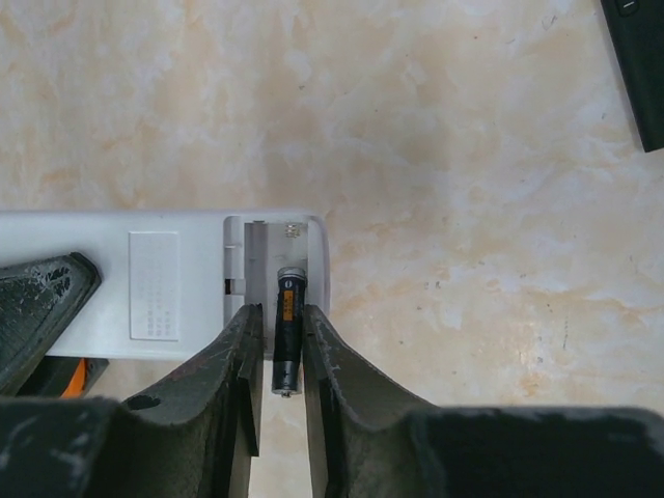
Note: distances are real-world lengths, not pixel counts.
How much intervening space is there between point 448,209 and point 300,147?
0.353 feet

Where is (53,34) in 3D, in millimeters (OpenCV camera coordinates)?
(-274, -211, 416)

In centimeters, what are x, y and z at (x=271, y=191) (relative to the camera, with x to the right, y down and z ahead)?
(-4.4, -4.1, 32.1)

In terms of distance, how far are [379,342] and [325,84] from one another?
171mm

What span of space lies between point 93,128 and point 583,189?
397mm

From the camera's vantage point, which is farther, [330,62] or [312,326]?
[330,62]

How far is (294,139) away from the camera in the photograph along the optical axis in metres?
0.307

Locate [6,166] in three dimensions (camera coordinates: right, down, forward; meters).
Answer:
(-0.376, -0.096, 0.484)

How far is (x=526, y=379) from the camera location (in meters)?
0.258

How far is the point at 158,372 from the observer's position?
0.404 meters

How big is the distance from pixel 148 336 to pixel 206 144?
0.226 meters

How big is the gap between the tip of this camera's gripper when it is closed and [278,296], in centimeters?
0.7

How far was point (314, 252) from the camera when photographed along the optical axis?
15.1cm

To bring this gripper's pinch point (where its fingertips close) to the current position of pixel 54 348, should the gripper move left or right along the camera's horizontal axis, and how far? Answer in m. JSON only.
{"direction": "left", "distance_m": 0.082}

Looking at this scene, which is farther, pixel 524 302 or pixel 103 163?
pixel 103 163

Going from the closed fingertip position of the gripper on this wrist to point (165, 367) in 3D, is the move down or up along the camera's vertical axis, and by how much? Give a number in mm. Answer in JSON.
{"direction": "down", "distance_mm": 88}

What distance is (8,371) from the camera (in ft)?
0.458

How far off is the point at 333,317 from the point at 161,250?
17.8cm

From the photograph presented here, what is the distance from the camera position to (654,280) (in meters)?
0.226

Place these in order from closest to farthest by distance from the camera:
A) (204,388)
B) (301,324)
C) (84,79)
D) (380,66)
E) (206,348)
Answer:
(204,388)
(206,348)
(301,324)
(380,66)
(84,79)

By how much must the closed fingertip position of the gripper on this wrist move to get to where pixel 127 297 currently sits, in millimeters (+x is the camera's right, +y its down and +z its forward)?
(-54, -5, 2)

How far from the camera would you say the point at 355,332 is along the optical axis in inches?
11.95

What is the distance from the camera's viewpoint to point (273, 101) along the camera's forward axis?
0.311 m

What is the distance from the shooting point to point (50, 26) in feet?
1.367

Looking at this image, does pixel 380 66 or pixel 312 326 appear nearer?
pixel 312 326

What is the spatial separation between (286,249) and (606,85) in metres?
0.181

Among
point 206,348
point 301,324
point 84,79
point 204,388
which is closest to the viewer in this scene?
point 204,388
